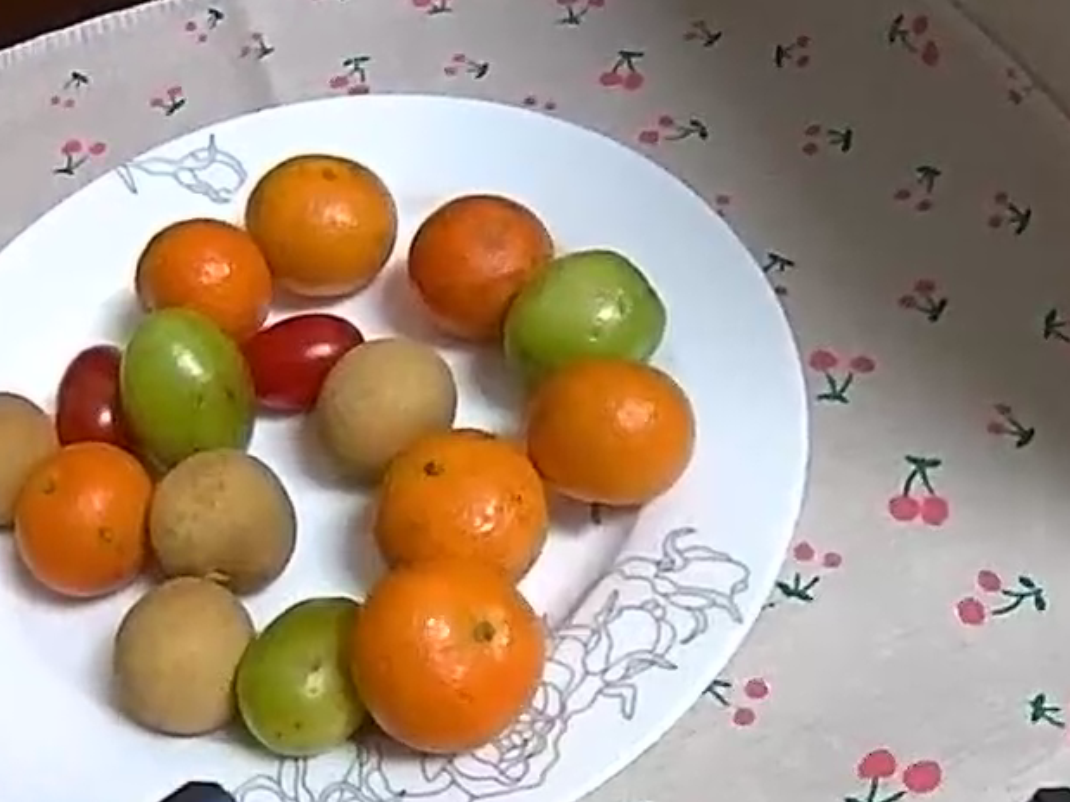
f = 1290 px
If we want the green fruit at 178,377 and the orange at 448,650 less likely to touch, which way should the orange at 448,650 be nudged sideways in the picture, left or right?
Right.
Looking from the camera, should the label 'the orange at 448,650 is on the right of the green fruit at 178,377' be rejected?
No.
